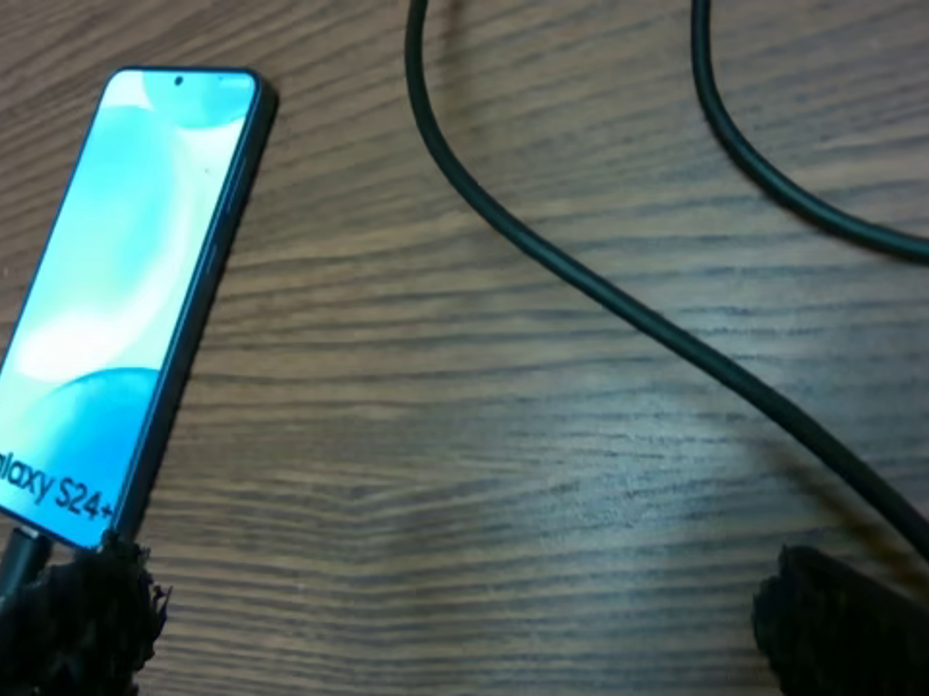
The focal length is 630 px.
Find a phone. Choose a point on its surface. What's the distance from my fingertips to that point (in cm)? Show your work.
Where the fingertips would meet: pixel (471, 575), depth ≈ 9.5 cm
Phone: pixel (72, 437), depth ≈ 19.4 cm
Ahead = object depth − fingertip depth = 19.4 − 9.5 = 9.9 cm
Right of the fingertips ≈ -12.4 cm
Down from the fingertips ≈ -0.6 cm
Total distance = √(ahead² + right² + down²) = √(9.9² + (-12.4)² + (-0.6)²) = 15.9 cm
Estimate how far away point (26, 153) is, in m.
0.247
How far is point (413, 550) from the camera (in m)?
0.157
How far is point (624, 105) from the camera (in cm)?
16.4
